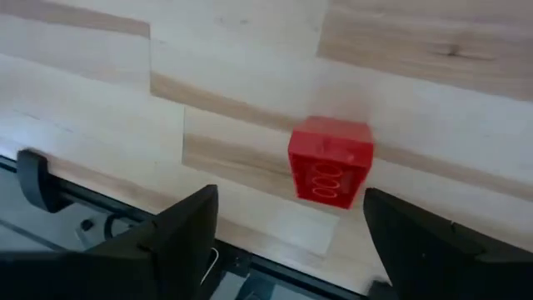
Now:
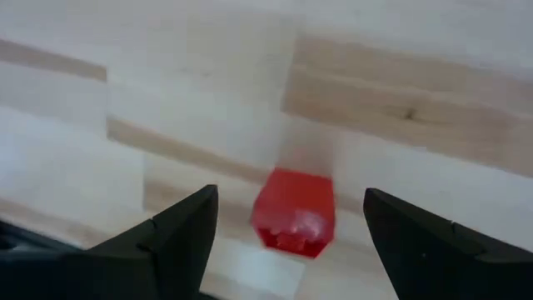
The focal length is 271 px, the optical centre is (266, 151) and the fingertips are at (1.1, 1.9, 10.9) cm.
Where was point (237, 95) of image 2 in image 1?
[273, 43]
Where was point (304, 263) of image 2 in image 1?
[337, 215]
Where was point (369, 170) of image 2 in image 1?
[408, 114]
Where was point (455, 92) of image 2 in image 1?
[506, 23]
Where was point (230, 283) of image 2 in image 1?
[268, 239]
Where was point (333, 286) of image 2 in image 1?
[367, 239]
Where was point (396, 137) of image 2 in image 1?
[438, 77]
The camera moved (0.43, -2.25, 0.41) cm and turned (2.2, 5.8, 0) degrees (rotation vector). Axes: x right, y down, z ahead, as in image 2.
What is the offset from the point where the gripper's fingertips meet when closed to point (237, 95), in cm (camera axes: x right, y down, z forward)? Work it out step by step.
Match in image 1: (273, 43)
Lens distortion: small
Corrected for the turn = (273, 43) rotated by (-2.2, -5.8, 0) degrees = (246, 55)
Parallax in y = 55 - 95 = -40 px
Pixels from centre = 55 - 151 = -96 px
Depth = (focal length * move down - pixels from centre * move ahead) / parallax = (271 * (-2.25) - (-96) * 0.41) / (-40) = (-609.75 - (-39.36)) / (-40) = -570.39 / (-40) = 14.3 cm
Right of the camera = (x - centre x) * depth / focal length = (237 - 266) * 14.3 / 271 = -1.5 cm
Down from the camera = (y - centre y) * depth / focal length = (95 - 151) * 14.3 / 271 = -3.0 cm
From the fingertips = (right, down, depth) - fingertips = (-1.5, -3.0, 14.3) - (1.1, 1.9, 10.9) = (-2.6, -4.9, 3.4) cm
Is that point where the fingertips would close? no
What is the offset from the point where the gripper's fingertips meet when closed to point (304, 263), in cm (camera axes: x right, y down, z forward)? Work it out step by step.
Match in image 1: (337, 215)
Lens distortion: small
Corrected for the turn = (337, 215) rotated by (-2.2, -5.8, 0) degrees = (309, 225)
Parallax in y = 225 - 263 = -38 px
Pixels from centre = 225 - 151 = 74 px
Depth = (focal length * move down - pixels from centre * move ahead) / parallax = (271 * (-2.25) - 74 * 0.41) / (-38) = (-609.75 - 30.34) / (-38) = -640.09 / (-38) = 16.8 cm
Right of the camera = (x - centre x) * depth / focal length = (304 - 266) * 16.8 / 271 = 2.4 cm
Down from the camera = (y - centre y) * depth / focal length = (263 - 151) * 16.8 / 271 = 6.9 cm
From the fingertips = (right, down, depth) - fingertips = (2.4, 6.9, 16.8) - (1.1, 1.9, 10.9) = (1.3, 5.0, 5.9) cm
Is that point where the fingertips would close? no
